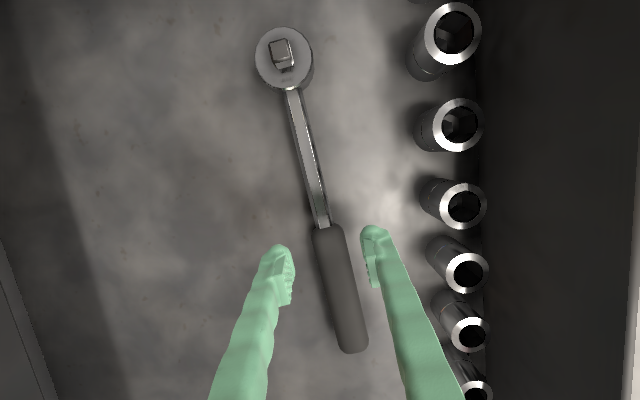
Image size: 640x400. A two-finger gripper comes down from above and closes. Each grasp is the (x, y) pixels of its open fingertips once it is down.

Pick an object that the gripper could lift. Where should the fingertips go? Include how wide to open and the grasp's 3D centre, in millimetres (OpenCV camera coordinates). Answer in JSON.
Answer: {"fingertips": [[297, 207], [343, 198]], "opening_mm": 37, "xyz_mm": [0, 3, 203]}

